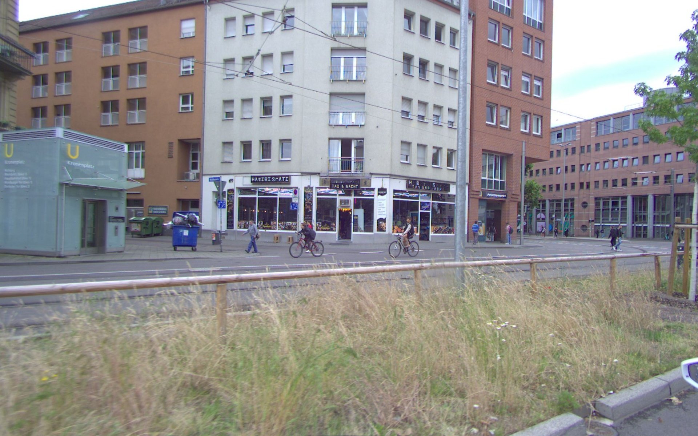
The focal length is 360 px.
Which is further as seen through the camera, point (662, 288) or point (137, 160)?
point (137, 160)

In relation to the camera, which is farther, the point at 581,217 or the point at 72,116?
the point at 581,217

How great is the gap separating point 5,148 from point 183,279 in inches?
434

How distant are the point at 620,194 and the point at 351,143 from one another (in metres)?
57.0

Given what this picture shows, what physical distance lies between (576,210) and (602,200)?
4.99 meters

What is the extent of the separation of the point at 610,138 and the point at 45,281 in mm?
74689

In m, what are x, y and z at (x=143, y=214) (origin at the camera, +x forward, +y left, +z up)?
(26.11, 15.23, 0.41)

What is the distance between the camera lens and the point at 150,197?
2833cm

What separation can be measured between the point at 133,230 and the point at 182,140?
766 cm

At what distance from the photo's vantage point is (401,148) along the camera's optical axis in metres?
25.1

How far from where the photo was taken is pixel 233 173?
1022 inches

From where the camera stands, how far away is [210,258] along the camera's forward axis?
12.6 meters

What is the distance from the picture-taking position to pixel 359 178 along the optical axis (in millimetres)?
24156

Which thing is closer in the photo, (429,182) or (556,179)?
(429,182)

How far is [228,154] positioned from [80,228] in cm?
1344

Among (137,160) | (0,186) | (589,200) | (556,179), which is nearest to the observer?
(0,186)

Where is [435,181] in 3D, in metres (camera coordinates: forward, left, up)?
(26.28, -6.13, 2.74)

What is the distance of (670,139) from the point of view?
6945mm

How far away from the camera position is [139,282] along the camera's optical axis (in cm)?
763

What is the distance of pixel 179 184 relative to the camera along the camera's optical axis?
27533 mm

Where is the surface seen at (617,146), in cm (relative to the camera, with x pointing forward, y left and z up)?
(5963, -4421, 1188)

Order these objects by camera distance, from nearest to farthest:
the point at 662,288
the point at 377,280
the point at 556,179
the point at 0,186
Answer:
the point at 377,280
the point at 662,288
the point at 0,186
the point at 556,179

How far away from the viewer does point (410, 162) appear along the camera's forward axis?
82.5ft
